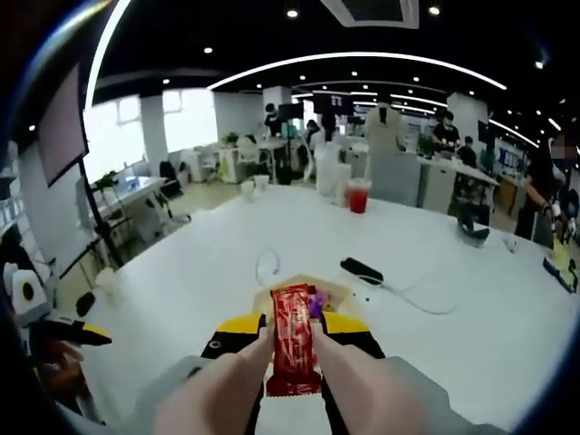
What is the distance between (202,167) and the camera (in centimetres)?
409.6

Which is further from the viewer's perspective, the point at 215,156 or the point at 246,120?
the point at 246,120

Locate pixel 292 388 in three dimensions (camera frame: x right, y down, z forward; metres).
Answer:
(-0.001, 0.101, 0.087)

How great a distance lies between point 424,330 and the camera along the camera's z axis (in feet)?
0.901

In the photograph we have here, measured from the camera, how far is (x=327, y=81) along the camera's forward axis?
463.7 centimetres

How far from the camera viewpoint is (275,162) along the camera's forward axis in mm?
3521

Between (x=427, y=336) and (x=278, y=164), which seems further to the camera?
(x=278, y=164)

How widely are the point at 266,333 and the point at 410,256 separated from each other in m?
0.528

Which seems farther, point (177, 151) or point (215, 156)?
point (215, 156)

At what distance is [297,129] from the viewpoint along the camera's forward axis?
11.629ft

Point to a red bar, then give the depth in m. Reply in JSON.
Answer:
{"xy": [292, 349], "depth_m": 0.103}

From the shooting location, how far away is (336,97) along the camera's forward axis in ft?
7.386

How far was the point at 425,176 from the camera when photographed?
207.4 centimetres

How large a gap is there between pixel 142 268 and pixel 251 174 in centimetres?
373.8

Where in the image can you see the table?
(471, 335)

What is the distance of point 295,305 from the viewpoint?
0.127 metres

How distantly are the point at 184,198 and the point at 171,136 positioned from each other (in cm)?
205.4

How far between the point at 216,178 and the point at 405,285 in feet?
15.761

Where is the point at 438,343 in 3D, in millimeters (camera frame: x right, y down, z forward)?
(282, 230, 239)
